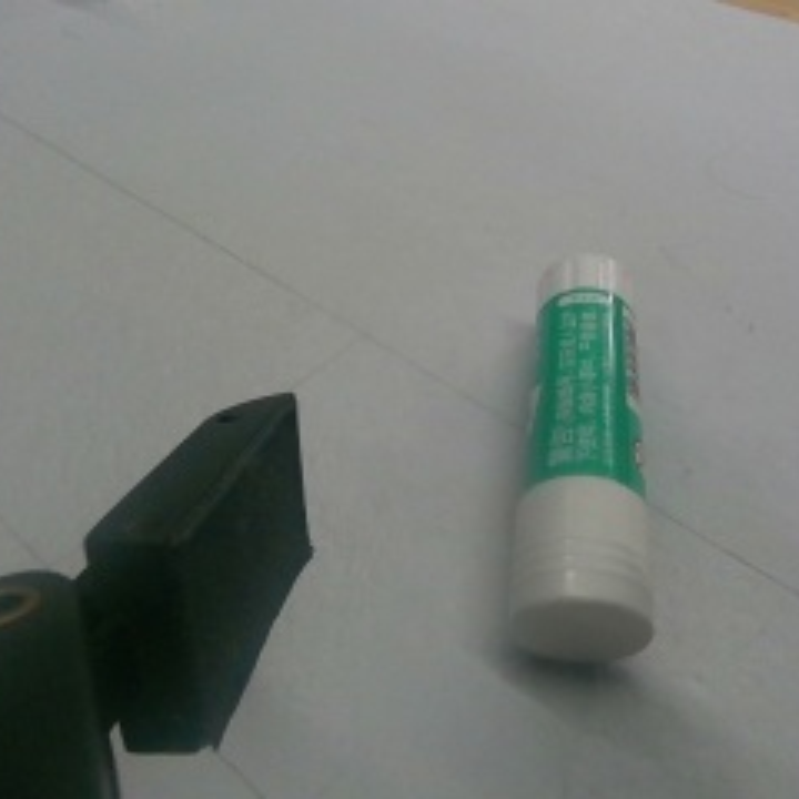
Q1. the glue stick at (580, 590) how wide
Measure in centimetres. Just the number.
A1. 2.2

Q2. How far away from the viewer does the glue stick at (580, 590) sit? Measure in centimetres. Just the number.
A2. 12.4

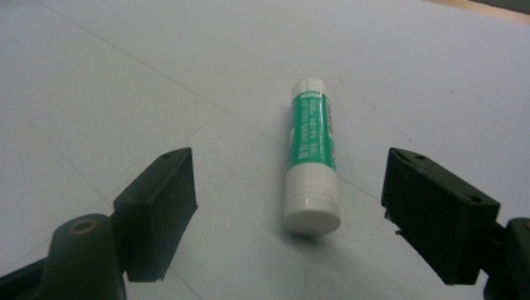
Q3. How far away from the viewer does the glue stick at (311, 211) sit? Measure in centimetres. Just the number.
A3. 11.9

